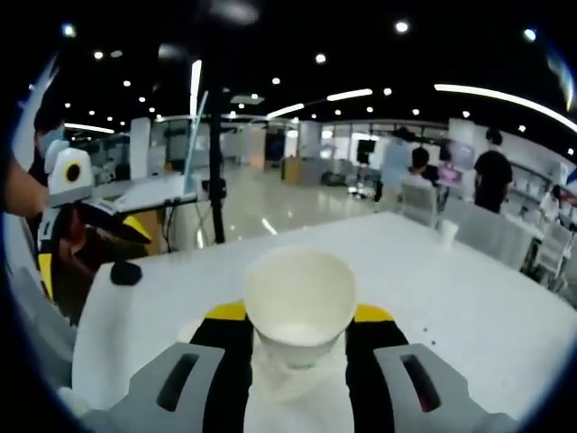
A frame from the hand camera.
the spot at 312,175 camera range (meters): 5.352
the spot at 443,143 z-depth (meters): 2.226
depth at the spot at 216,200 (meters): 0.610
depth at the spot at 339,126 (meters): 5.751
